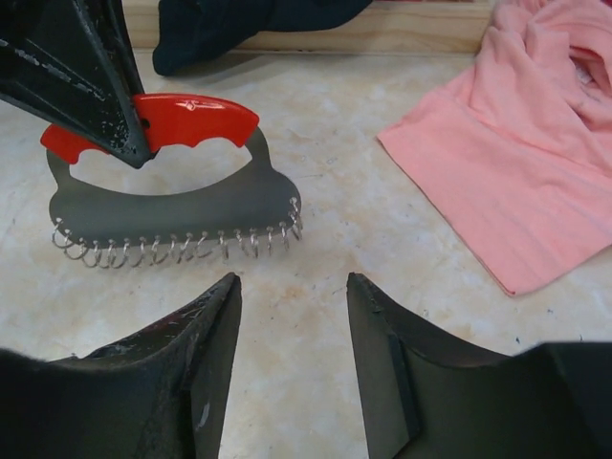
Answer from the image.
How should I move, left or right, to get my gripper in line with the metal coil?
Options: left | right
left
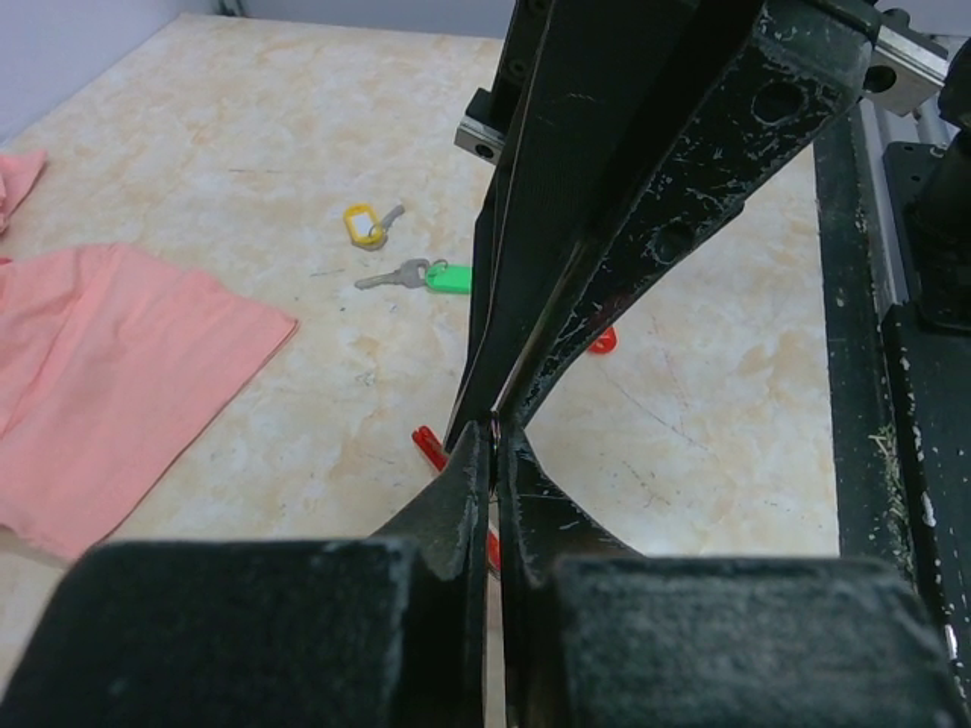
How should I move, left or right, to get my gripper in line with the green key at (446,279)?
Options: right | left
left
